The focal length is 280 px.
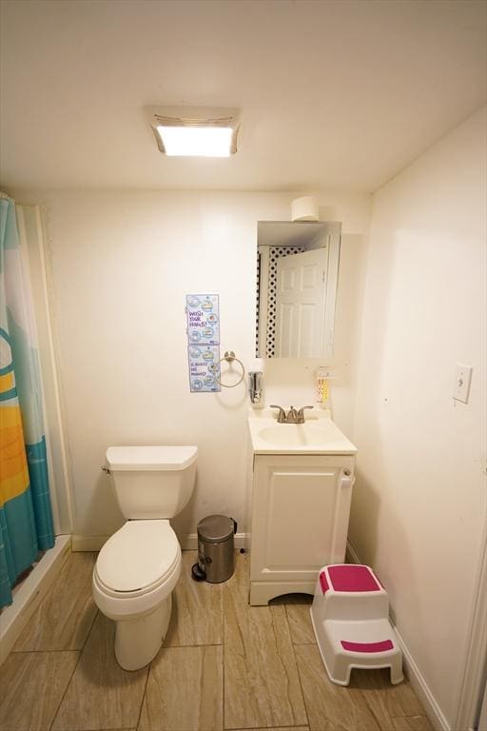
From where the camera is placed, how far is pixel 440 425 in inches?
40.2

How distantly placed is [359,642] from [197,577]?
0.86 metres

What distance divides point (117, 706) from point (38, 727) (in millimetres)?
263

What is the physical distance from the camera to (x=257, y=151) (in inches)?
44.8

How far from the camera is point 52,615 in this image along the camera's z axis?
1396 mm

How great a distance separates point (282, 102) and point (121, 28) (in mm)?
466

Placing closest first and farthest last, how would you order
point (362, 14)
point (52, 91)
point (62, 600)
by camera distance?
point (362, 14) → point (52, 91) → point (62, 600)

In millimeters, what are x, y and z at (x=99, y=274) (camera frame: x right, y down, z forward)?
(-805, -507, 1563)

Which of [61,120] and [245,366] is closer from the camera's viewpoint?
[61,120]

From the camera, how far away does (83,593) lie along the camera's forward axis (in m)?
1.52

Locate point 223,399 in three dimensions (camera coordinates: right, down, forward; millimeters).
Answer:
(-123, 203, 1684)

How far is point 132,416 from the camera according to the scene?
1.69 metres

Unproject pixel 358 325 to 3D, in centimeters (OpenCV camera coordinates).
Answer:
(68, -24, 165)

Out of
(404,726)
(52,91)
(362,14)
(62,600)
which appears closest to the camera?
(362,14)

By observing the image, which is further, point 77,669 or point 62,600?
point 62,600

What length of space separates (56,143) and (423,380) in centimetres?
171

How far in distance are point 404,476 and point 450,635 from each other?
51 centimetres

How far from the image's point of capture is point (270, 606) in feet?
4.75

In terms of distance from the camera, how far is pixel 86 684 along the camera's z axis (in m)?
1.12

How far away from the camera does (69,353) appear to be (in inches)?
64.1

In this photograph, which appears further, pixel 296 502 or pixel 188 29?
pixel 296 502

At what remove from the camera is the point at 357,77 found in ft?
2.55

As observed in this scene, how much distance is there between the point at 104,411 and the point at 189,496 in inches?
28.1
